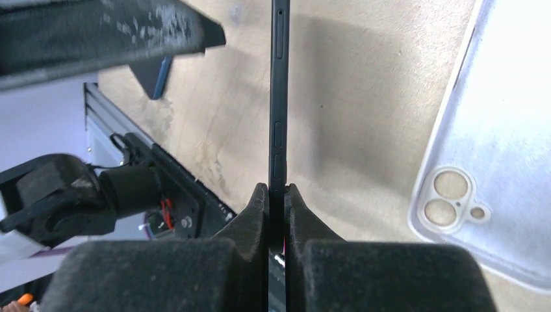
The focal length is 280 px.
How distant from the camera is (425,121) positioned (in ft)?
0.520

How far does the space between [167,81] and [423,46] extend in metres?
0.281

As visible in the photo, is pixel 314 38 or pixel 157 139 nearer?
pixel 314 38

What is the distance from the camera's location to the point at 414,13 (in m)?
0.152

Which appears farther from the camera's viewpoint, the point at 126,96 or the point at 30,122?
the point at 30,122

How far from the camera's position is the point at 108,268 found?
0.108 ft

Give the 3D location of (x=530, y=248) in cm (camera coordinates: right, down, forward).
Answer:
(12.3, 4.3, 13.7)

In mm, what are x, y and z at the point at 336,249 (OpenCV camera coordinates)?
(7, 11, 34)

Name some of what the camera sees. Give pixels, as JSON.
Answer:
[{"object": "clear phone case", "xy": [500, 130]}]

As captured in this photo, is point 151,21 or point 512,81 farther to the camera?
point 512,81

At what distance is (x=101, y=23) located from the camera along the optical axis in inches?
3.72

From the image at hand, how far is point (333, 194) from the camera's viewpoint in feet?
0.685

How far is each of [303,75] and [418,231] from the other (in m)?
0.131

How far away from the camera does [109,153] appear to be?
506mm

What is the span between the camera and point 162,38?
0.320 ft

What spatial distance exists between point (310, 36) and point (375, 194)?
117 mm

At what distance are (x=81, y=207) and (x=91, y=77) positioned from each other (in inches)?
13.59

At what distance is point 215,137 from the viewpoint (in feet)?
0.960
